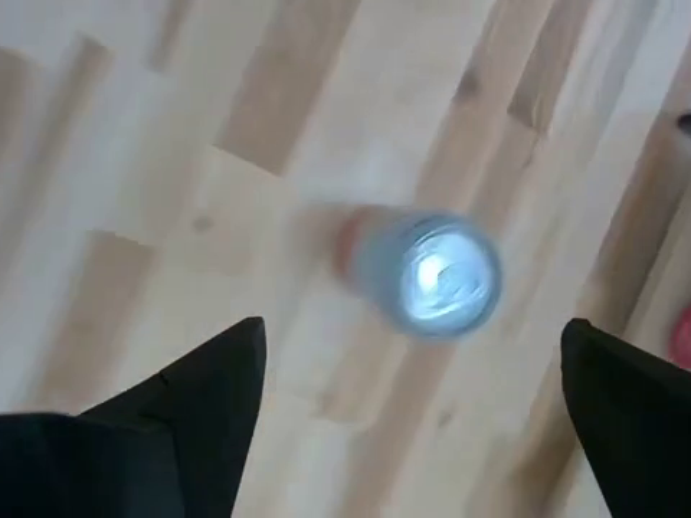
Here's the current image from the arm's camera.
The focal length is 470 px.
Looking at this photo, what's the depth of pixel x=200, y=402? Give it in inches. It's roughly 2.8 in from the lens.
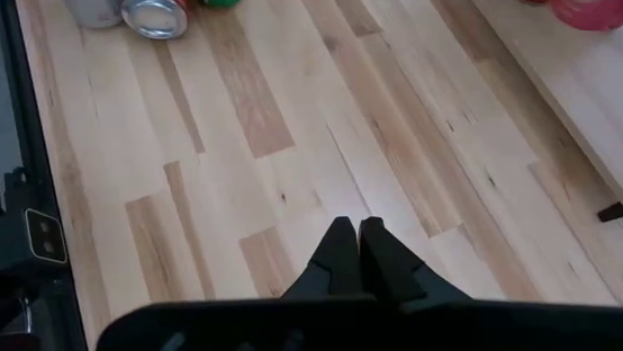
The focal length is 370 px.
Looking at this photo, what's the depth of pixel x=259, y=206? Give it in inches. It's roughly 14.3 in from the lens.
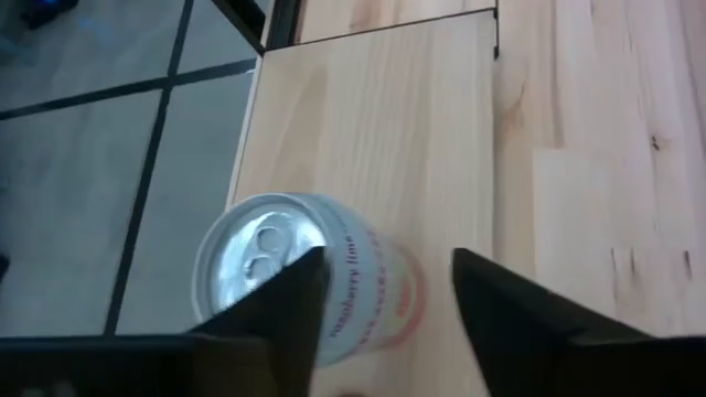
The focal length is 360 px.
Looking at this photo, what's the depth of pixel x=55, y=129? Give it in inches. It's roughly 75.7 in from the lens.
